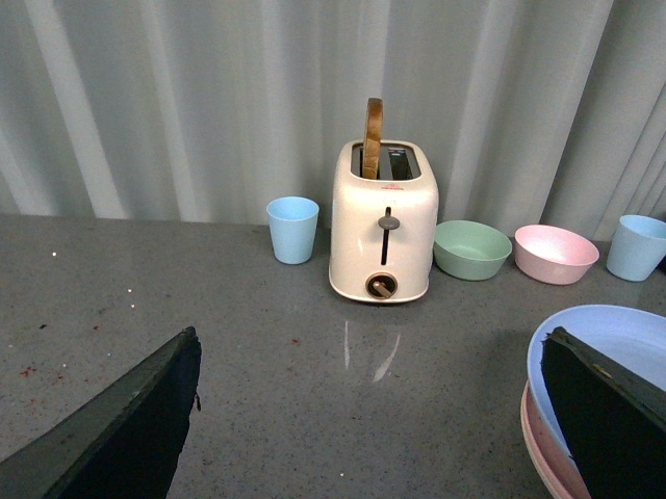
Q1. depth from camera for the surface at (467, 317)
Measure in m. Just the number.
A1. 0.550

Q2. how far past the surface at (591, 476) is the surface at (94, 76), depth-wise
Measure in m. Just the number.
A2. 0.535

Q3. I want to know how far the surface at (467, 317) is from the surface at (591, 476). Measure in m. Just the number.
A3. 0.483

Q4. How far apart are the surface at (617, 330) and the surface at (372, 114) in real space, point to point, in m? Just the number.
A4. 0.358

